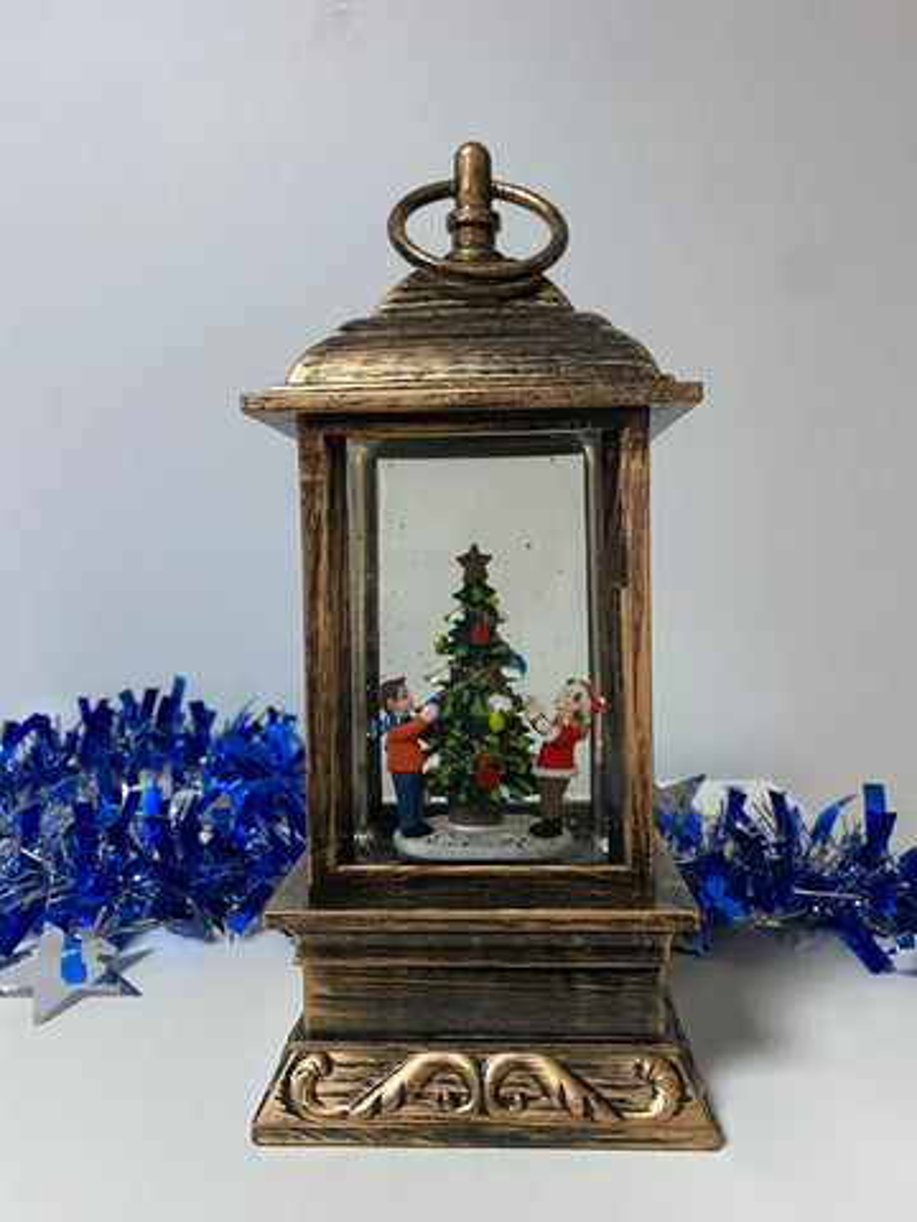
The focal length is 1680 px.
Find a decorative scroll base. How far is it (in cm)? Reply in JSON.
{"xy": [487, 1095], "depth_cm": 40.6}
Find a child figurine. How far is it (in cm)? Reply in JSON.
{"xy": [403, 752], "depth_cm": 42.2}
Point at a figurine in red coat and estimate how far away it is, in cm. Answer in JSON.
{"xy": [559, 747], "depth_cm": 42.0}
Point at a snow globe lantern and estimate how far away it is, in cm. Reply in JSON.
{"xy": [480, 716], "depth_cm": 42.2}
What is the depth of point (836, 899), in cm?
50.5
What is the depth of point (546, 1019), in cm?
41.7
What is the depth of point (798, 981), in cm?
48.9
